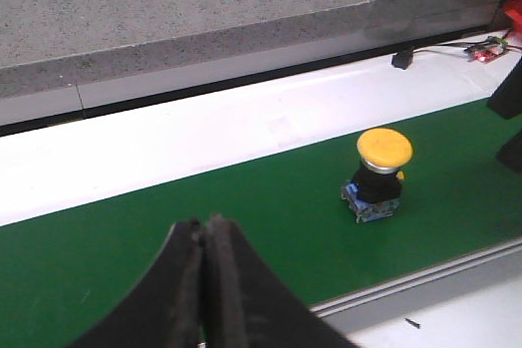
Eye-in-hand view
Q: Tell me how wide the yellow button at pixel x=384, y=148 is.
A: Approximately 3.6 cm.
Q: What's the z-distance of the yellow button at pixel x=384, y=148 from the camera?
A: Approximately 34.8 cm.
